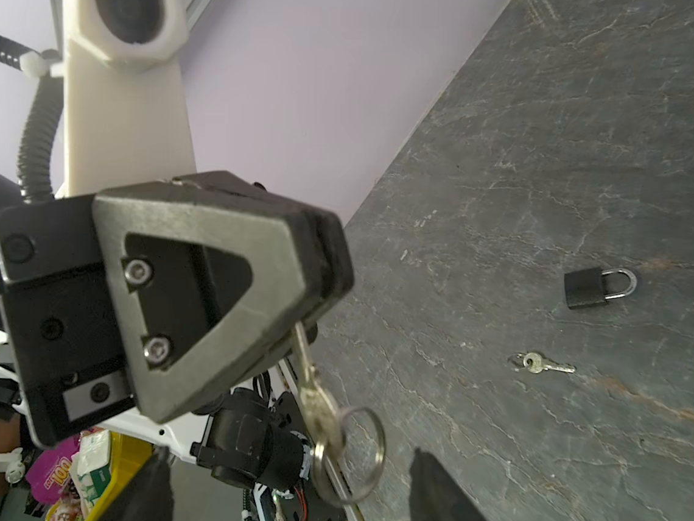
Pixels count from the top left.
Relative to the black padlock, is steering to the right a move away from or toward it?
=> toward
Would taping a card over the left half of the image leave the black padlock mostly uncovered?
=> yes
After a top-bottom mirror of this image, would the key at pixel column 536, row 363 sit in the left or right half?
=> right
